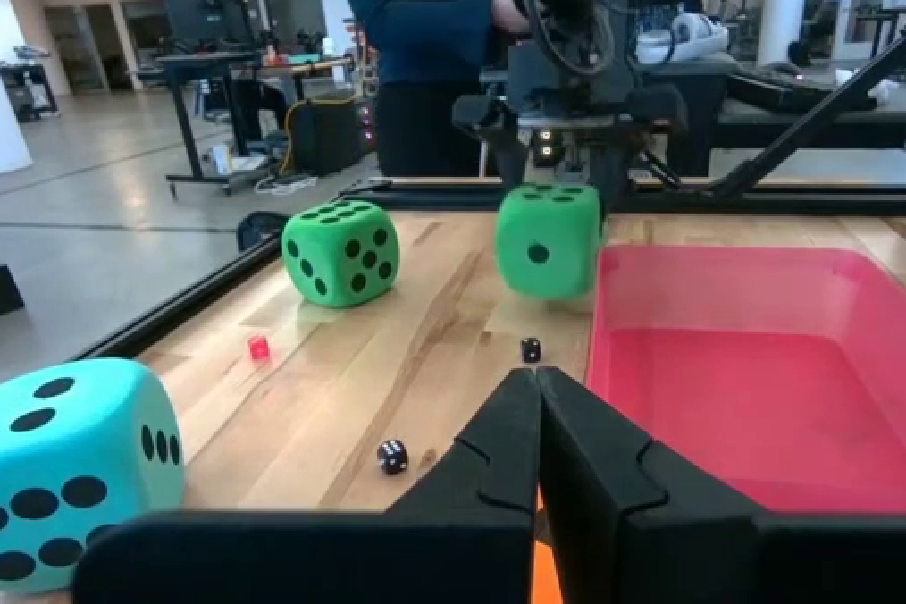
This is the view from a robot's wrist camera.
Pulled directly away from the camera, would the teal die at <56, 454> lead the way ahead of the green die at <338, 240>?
No
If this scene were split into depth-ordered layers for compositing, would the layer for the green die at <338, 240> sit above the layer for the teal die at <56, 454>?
No
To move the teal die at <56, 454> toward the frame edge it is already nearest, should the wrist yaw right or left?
Right
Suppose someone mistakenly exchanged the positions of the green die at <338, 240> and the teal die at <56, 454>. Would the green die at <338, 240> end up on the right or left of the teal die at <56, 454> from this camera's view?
Left
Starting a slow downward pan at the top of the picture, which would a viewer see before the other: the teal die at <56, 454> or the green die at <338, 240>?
The green die
